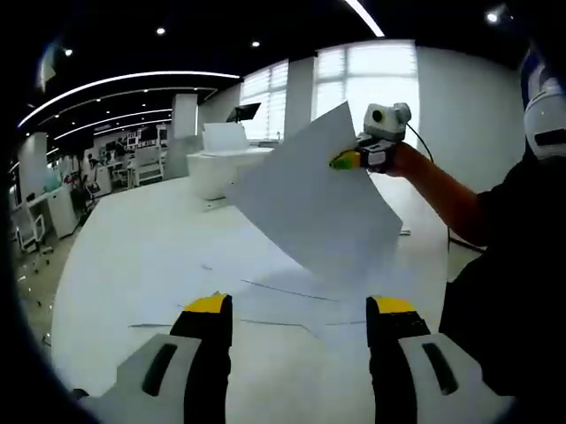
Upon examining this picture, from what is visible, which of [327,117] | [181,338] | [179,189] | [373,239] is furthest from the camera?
[179,189]

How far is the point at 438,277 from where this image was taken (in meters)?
0.245

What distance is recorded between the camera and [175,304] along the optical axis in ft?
0.611

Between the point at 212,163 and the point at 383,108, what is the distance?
44.4 centimetres

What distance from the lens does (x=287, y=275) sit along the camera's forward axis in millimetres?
271

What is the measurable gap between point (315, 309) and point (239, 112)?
3.066 meters

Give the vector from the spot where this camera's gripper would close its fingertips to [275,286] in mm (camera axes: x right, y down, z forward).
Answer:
(-26, 55, 122)

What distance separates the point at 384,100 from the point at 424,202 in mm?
2107

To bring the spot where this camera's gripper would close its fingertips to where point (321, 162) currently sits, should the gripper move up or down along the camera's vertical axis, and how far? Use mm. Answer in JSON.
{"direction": "up", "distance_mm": 121}

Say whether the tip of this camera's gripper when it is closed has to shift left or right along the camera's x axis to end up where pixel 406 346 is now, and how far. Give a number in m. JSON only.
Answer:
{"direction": "right", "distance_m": 0.046}

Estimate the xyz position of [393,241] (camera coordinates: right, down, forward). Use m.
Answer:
(0.213, 0.065, 0.361)

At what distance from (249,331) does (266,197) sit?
0.168 metres

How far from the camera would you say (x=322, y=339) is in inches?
6.59

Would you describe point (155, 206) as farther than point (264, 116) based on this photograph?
No

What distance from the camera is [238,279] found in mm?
253

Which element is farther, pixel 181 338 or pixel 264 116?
pixel 264 116

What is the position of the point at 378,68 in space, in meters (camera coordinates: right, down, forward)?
(1.182, -2.053, 1.878)

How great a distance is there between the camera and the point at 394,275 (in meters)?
0.267

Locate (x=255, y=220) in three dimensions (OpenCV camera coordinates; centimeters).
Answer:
(-5.4, 1.2, 24.6)

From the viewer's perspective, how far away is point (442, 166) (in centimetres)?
173.5

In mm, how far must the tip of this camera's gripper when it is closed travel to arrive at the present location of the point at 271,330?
101

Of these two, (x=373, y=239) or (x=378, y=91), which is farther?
(x=378, y=91)

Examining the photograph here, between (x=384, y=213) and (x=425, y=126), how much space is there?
91.01 inches

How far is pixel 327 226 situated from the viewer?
0.288 metres

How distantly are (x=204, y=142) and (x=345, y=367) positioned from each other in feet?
2.812

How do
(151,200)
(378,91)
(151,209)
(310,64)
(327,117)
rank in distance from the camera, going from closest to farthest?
(327,117) → (151,209) → (151,200) → (378,91) → (310,64)

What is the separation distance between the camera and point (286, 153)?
233 mm
